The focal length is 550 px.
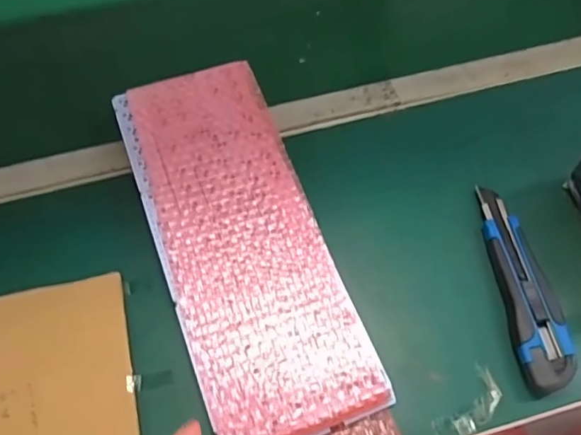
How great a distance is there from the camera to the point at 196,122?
0.517 m

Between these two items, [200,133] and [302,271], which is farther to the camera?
[200,133]

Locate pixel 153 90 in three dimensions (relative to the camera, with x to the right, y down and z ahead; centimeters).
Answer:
(-13.1, -12.2, 53.0)

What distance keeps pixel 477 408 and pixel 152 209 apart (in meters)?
0.299

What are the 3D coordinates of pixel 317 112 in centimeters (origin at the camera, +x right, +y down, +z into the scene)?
(2.7, -10.5, 54.9)

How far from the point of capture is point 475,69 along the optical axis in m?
0.576

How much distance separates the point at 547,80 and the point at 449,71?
0.097 m

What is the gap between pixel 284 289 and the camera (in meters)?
0.429

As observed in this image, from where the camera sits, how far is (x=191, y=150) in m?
0.503

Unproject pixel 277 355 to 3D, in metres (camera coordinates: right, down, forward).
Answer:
(-0.010, 0.100, 0.404)

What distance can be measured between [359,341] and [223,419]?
111 millimetres

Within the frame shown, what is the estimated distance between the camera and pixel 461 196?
0.569 meters

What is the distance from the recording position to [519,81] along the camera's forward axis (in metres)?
0.555

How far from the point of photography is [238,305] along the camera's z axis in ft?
1.383

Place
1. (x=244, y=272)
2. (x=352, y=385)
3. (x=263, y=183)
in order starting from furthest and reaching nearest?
(x=263, y=183), (x=244, y=272), (x=352, y=385)

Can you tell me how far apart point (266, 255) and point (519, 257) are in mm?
208

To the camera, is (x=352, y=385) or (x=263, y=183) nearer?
(x=352, y=385)

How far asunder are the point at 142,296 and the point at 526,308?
309mm

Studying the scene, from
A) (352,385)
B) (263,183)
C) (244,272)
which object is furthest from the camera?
(263,183)

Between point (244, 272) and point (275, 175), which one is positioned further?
point (275, 175)

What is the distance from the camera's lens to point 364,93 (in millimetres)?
563

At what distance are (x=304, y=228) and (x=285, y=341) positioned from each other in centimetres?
9.5

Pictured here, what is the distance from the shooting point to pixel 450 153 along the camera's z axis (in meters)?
0.556
